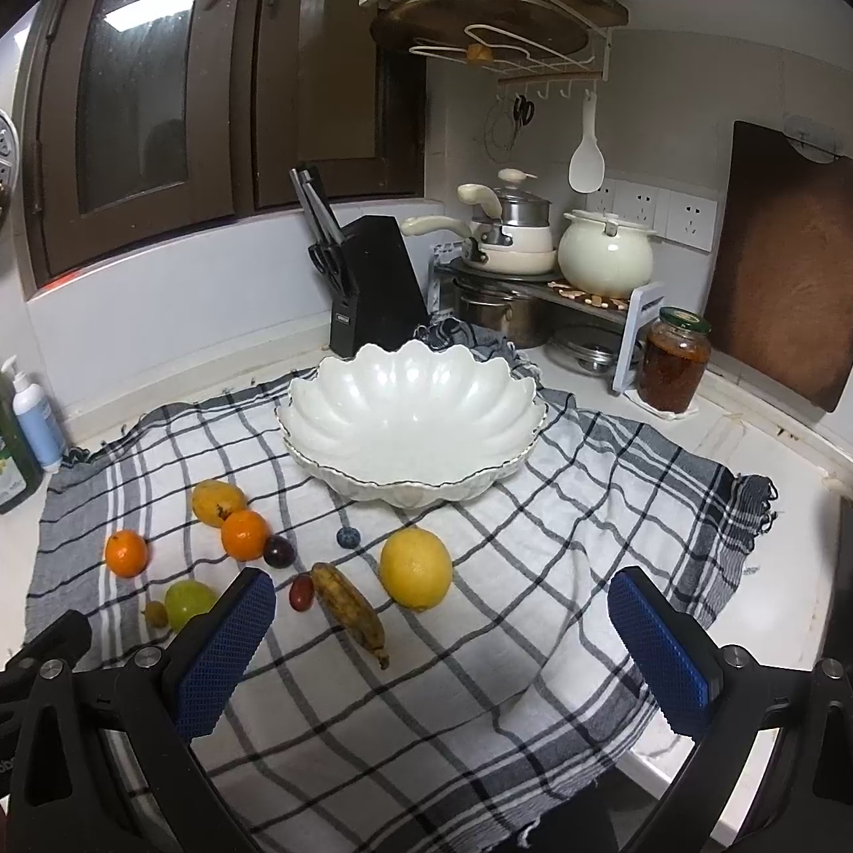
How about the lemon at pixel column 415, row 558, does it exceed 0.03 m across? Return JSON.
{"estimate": true}
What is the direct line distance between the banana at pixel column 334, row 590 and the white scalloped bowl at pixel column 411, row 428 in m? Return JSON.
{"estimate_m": 0.250}
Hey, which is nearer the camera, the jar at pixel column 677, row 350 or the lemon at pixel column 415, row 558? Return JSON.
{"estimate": "lemon"}
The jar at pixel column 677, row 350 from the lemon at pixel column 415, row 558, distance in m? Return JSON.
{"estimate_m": 0.458}
